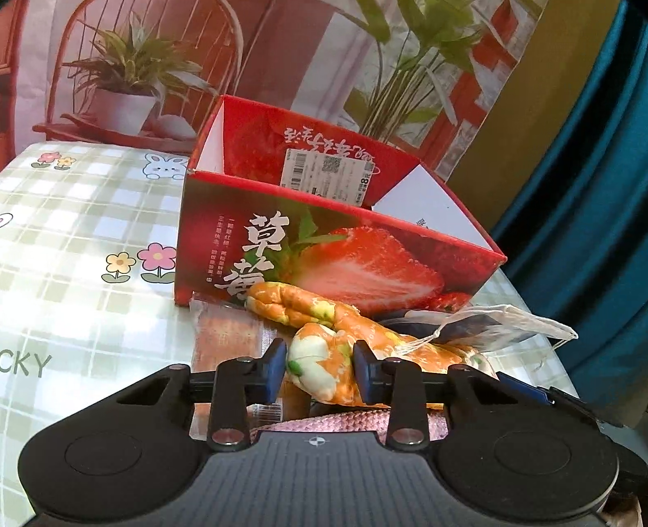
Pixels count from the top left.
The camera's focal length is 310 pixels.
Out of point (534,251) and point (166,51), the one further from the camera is point (534,251).
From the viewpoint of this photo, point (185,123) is 48 centimetres away.
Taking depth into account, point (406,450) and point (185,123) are 59 centimetres apart.
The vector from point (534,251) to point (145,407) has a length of 83 centimetres.
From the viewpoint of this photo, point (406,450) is 5 centimetres away.
